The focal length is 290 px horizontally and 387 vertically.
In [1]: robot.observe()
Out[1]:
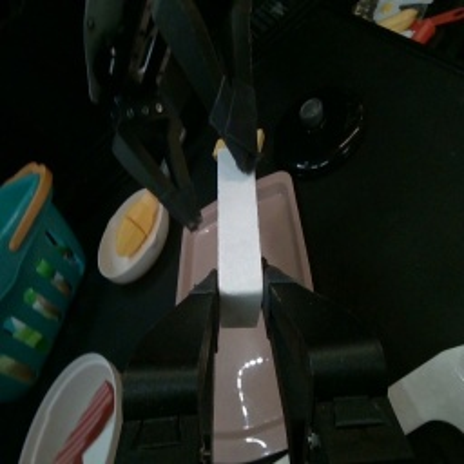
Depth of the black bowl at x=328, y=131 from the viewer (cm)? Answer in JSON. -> {"estimate_cm": 34.8}
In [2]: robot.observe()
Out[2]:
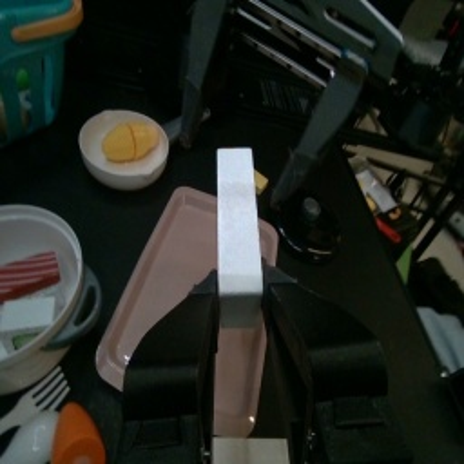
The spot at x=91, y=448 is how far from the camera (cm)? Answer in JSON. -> {"estimate_cm": 20.3}
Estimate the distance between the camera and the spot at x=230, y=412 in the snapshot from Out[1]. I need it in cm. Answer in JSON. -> {"estimate_cm": 25.5}
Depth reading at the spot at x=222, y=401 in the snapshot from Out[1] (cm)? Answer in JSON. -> {"estimate_cm": 26.4}
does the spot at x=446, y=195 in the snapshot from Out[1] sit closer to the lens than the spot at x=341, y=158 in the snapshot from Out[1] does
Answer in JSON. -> {"estimate": true}
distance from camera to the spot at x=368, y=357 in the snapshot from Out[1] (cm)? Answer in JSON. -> {"estimate_cm": 7.3}
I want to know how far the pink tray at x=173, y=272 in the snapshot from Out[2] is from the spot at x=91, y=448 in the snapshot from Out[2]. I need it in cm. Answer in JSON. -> {"estimate_cm": 15.7}
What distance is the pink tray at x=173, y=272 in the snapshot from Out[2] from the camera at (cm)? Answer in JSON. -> {"estimate_cm": 33.3}
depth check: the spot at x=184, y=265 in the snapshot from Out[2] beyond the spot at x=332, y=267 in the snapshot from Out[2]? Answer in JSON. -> {"estimate": false}
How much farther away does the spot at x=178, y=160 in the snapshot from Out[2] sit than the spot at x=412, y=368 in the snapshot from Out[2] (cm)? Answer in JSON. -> {"estimate_cm": 9.7}
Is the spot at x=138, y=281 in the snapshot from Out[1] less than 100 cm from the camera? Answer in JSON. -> {"estimate": true}
